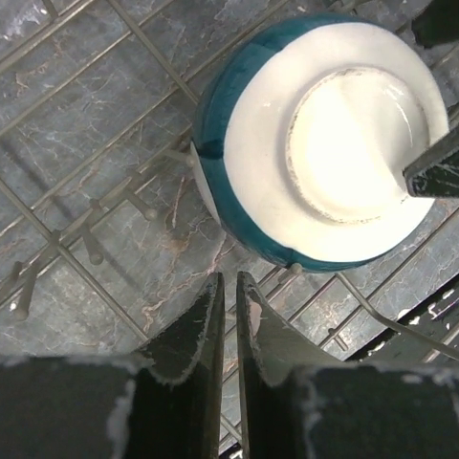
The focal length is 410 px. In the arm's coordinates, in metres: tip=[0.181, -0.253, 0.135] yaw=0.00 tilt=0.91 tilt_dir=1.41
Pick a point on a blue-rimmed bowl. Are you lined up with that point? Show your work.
Blue-rimmed bowl: at (319, 119)
Going straight down, the gripper lands at: (194, 261)
Gap right in the image ≈ 0.029 m
Gap up in the image ≈ 0.057 m
Image right, in the arm's axes = (cos(yaw), sin(yaw)) = (cos(0.00), sin(0.00)) = (1.000, 0.000)
Image up, in the arm's axes = (-sin(yaw), cos(yaw)) = (0.000, 1.000)
Move = gap right * image right + gap up * image up = 0.029 * (1.000, 0.000) + 0.057 * (0.000, 1.000) = (0.029, 0.057) m
Goal = tip + move = (0.181, -0.253) + (0.029, 0.057) = (0.210, -0.196) m
Length of the move = sqrt(0.029^2 + 0.057^2) = 0.064 m
Lined up (within 0.02 m)? 0.064 >= 0.02, so no
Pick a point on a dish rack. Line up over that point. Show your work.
Dish rack: at (24, 238)
Going straight down, the gripper lands at: (194, 261)
Gap right in the image ≈ -0.104 m
Gap up in the image ≈ 0.015 m
Image right, in the arm's axes = (cos(yaw), sin(yaw)) = (cos(0.00), sin(0.00)) = (1.000, 0.000)
Image up, in the arm's axes = (-sin(yaw), cos(yaw)) = (0.000, 1.000)
Move = gap right * image right + gap up * image up = -0.104 * (1.000, 0.000) + 0.015 * (0.000, 1.000) = (-0.104, 0.015) m
Goal = tip + move = (0.181, -0.253) + (-0.104, 0.015) = (0.077, -0.238) m
Length of the move = sqrt((-0.104)^2 + 0.015^2) = 0.105 m
Lined up already (within 0.02 m)? 0.105 >= 0.02, so no
